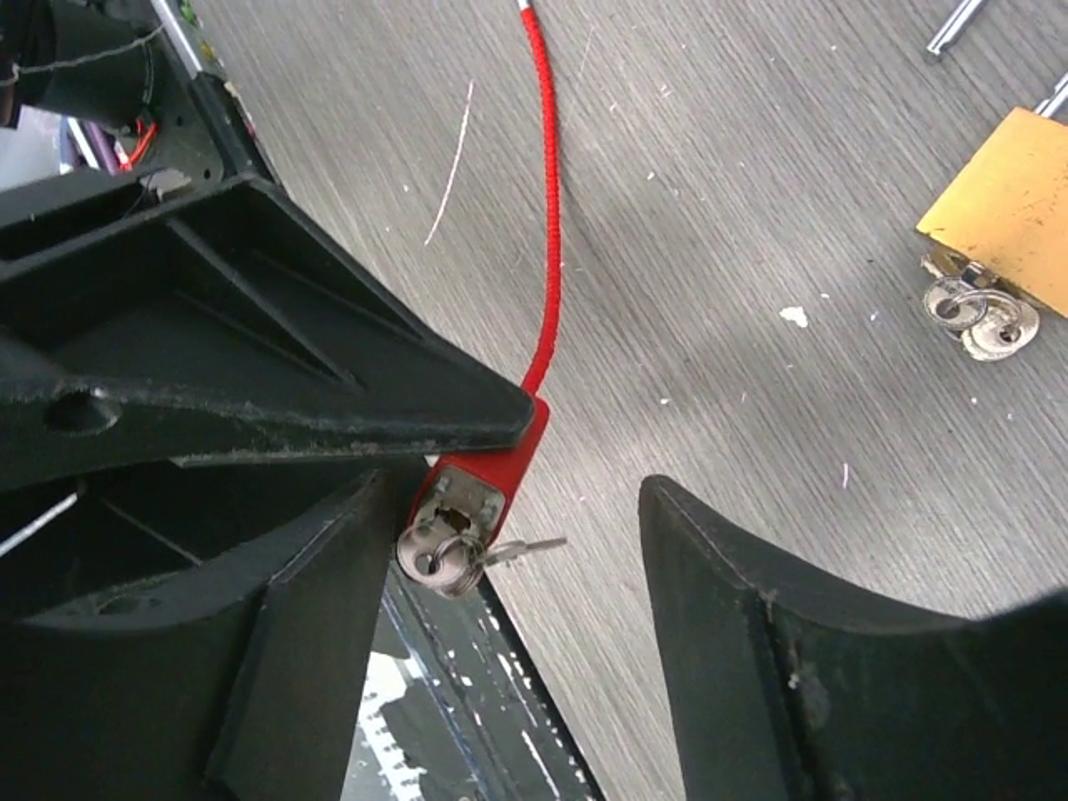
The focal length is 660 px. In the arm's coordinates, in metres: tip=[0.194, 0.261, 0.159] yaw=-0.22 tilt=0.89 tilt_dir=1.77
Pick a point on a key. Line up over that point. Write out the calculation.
Key: pixel (448, 551)
Going straight down, the gripper lands at: (515, 486)
Offset right in the picture ~ -0.008 m
Offset up in the picture ~ -0.011 m
Picture right, in the arm's axes = (cos(yaw), sin(yaw)) = (cos(-0.22), sin(-0.22)) = (0.976, -0.218)
Picture up, in the arm's axes = (-sin(yaw), cos(yaw)) = (0.218, 0.976)
Move = offset right * picture right + offset up * picture up = -0.008 * (0.976, -0.218) + (-0.011) * (0.218, 0.976) = (-0.010, -0.009) m
New position = tip + move = (0.194, 0.261) + (-0.010, -0.009) = (0.184, 0.252) m
Length of the move = sqrt((-0.010)**2 + (-0.009)**2) = 0.013 m
Lined up before the move (within 0.02 m)? 0.013 < 0.02, so yes
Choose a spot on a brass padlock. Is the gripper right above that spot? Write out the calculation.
Brass padlock: pixel (1002, 192)
Going straight down, the gripper lands at: (515, 486)
Offset right in the picture ~ 0.109 m
Offset up in the picture ~ 0.081 m
Picture right, in the arm's axes = (cos(yaw), sin(yaw)) = (cos(-0.22), sin(-0.22)) = (0.976, -0.218)
Picture up, in the arm's axes = (-sin(yaw), cos(yaw)) = (0.218, 0.976)
Move = offset right * picture right + offset up * picture up = 0.109 * (0.976, -0.218) + 0.081 * (0.218, 0.976) = (0.124, 0.055) m
New position = tip + move = (0.194, 0.261) + (0.124, 0.055) = (0.318, 0.316) m
Length of the move = sqrt(0.124**2 + 0.055**2) = 0.136 m
Lined up (within 0.02 m)? 0.136 >= 0.02, so no
